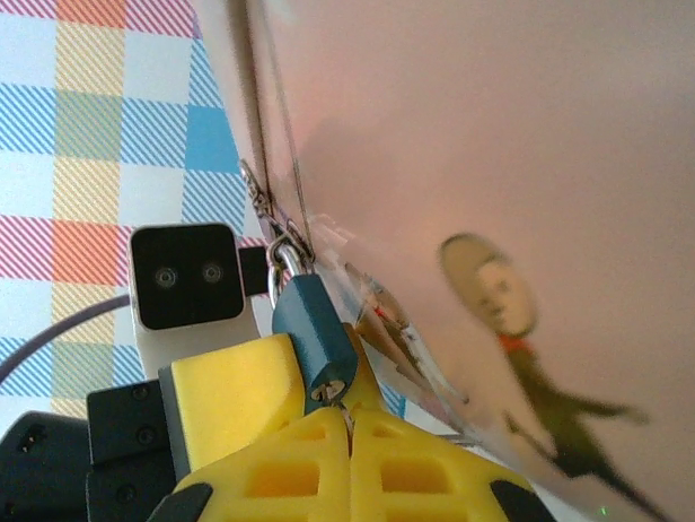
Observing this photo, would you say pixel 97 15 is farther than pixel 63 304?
No

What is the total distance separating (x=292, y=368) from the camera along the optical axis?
0.322 ft

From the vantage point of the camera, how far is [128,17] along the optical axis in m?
0.584

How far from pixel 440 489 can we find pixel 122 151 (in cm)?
65.3

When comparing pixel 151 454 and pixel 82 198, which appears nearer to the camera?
pixel 151 454

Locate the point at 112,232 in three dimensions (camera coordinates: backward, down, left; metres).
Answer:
(-0.617, -0.040, 0.331)

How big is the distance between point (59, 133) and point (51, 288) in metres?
0.215

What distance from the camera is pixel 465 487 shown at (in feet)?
0.202

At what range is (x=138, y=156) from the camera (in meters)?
0.608

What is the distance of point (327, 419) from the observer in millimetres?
83

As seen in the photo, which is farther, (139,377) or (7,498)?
(139,377)

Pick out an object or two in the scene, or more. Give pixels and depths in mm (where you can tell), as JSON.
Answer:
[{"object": "padlock", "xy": [311, 323], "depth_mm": 96}, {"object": "pink tin", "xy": [494, 161]}, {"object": "key", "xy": [349, 422], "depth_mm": 84}]

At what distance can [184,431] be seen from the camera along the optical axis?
0.336 feet

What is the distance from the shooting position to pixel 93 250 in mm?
617

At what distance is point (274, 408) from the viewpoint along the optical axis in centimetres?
9.6

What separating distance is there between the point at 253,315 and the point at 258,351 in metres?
0.086

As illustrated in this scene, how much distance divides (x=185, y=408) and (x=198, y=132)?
22.73 inches

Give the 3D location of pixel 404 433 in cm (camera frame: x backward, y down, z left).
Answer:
(-7.8, 3.0, -1.0)
